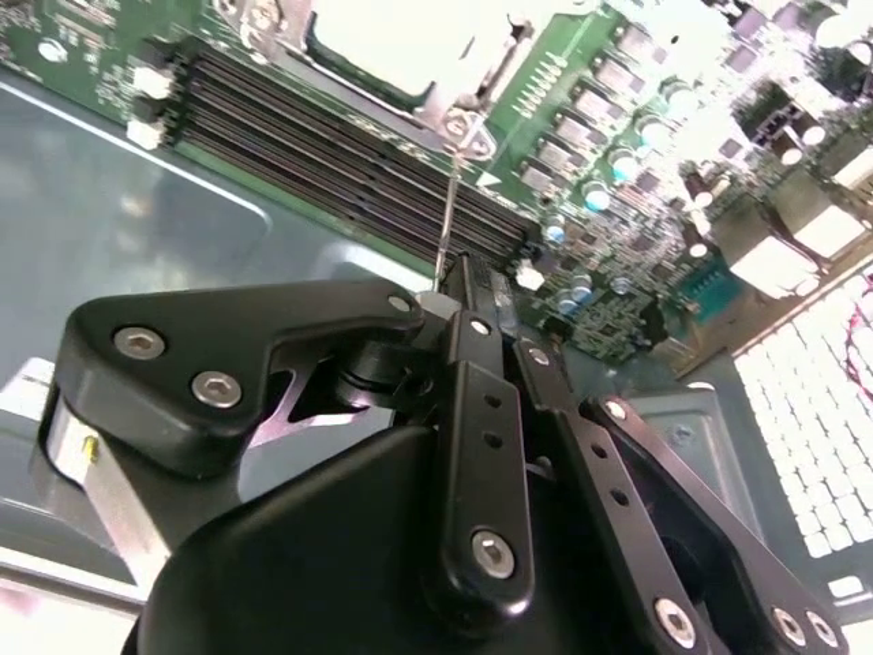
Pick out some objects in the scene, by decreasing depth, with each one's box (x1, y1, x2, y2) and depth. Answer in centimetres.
thin metal lever: [432, 153, 462, 292], 20.5 cm
black memory slot: [177, 45, 531, 266], 19.9 cm
green motherboard: [0, 0, 858, 362], 18.5 cm
red wire: [844, 274, 873, 403], 16.5 cm

